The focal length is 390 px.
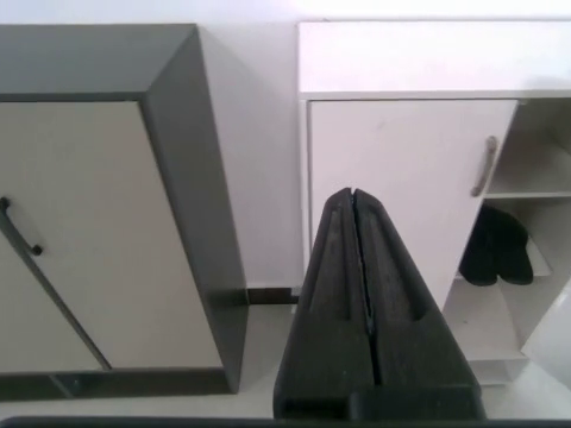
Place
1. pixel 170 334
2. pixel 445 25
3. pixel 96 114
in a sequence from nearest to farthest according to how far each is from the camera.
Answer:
1. pixel 96 114
2. pixel 445 25
3. pixel 170 334

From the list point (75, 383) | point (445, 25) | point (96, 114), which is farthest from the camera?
point (75, 383)

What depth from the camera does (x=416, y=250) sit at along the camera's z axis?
546 mm

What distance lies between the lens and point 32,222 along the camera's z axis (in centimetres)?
52.7

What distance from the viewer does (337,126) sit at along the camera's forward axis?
1.370 ft

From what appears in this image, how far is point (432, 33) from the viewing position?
532 millimetres

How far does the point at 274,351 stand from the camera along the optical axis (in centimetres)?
94.1

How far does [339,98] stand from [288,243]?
0.541 m

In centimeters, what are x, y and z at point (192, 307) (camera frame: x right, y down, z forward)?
(-14.8, 14.9, 63.7)

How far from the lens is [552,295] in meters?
0.649

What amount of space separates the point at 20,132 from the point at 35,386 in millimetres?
676

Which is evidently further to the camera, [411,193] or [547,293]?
[547,293]

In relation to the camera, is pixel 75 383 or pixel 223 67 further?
pixel 75 383

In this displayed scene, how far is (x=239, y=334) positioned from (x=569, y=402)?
743mm

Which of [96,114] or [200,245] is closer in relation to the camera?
[96,114]

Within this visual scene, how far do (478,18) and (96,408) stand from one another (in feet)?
3.441

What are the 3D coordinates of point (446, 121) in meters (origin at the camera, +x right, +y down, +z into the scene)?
(0.173, -0.099, 0.410)

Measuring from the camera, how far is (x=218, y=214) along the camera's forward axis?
2.333 feet

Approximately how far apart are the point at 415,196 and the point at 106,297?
0.486m

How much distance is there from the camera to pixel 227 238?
0.779 metres

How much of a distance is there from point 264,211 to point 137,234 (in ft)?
1.130

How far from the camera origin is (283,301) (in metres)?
1.031

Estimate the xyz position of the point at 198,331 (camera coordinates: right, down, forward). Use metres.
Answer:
(-0.149, 0.201, 0.684)
